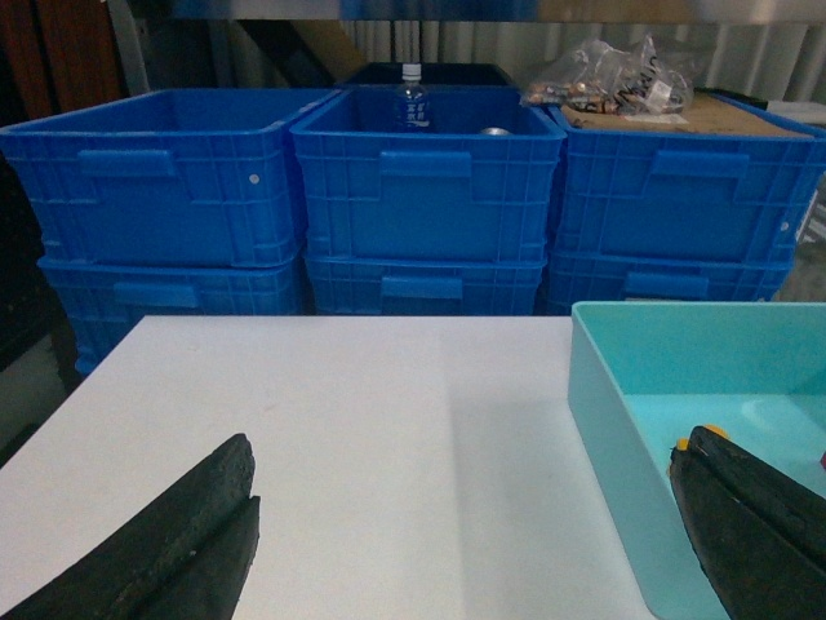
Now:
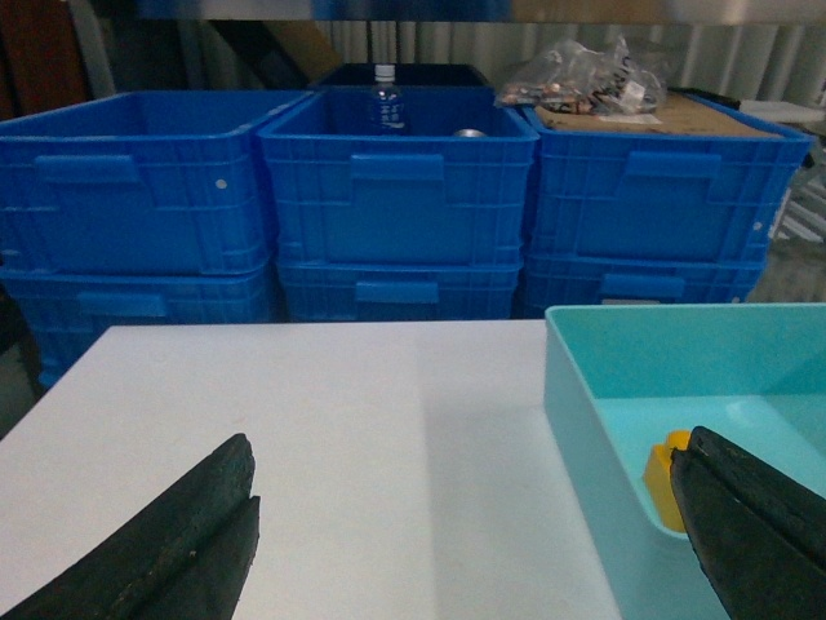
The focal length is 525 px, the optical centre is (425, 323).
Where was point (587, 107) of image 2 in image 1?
[613, 107]
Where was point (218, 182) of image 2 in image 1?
[252, 177]
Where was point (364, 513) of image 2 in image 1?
[392, 499]
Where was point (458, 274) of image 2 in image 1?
[483, 270]
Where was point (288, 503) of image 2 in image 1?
[318, 487]
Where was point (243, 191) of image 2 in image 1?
[275, 186]
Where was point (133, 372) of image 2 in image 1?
[167, 360]
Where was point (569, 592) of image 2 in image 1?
[594, 580]
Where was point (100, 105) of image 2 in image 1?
[137, 102]
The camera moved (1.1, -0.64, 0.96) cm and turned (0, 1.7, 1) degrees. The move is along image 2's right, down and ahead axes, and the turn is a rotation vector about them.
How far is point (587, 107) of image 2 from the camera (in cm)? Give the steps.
Match in image 1: (613, 107)
Lens distortion: small
With the camera's turn undone = (613, 107) rotated by (0, -1.7, -1) degrees = (592, 106)
Parallax in x = 592 − 587 = 5 px, too small to triangulate
Depth ≈ 77.3 cm
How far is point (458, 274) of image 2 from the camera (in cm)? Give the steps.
Match in image 1: (483, 270)
Lens distortion: small
With the camera's turn undone = (483, 270) rotated by (0, -1.7, -1) degrees = (466, 269)
Parallax in x = 466 − 458 = 8 px, too small to triangulate
Depth ≈ 65.1 cm
